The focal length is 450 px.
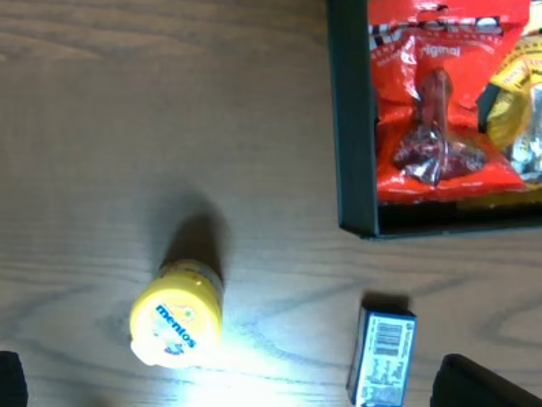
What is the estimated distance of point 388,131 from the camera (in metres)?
0.335

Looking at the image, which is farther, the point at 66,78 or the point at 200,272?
the point at 66,78

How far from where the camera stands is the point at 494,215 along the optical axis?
340 mm

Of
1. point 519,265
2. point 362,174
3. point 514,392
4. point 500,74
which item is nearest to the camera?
point 514,392

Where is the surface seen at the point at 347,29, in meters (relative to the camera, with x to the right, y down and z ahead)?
(0.051, -0.118, 0.311)

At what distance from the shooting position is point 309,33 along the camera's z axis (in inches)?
13.78

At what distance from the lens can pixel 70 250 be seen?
34.0 cm

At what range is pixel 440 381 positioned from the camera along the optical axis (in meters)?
0.093

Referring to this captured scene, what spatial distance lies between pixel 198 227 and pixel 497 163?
0.216 m

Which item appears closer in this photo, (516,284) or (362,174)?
(362,174)

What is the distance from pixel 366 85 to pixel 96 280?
0.247 meters

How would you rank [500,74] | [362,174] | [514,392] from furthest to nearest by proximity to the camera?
[500,74], [362,174], [514,392]

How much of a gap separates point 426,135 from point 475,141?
0.034m

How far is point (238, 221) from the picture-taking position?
351mm

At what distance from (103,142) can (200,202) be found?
3.53 inches

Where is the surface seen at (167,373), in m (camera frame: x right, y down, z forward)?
(-0.085, 0.139, 0.351)

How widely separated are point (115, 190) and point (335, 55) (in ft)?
0.653

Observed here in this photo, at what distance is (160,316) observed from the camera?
256mm

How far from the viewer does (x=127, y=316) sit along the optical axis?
0.347 metres

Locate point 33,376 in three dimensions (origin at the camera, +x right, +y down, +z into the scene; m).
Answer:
(-0.196, 0.143, 0.342)

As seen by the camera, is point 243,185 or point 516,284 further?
point 516,284

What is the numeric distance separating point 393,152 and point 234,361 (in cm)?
20.3

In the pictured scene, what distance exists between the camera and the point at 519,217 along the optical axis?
0.339 metres
